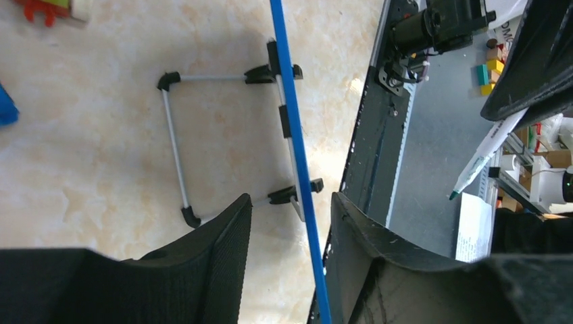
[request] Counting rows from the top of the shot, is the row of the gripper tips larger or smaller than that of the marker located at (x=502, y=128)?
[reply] Larger.
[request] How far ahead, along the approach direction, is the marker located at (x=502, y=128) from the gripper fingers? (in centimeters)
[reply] 4.7 cm.
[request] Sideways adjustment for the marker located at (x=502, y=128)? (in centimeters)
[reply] Right 12.8 cm.
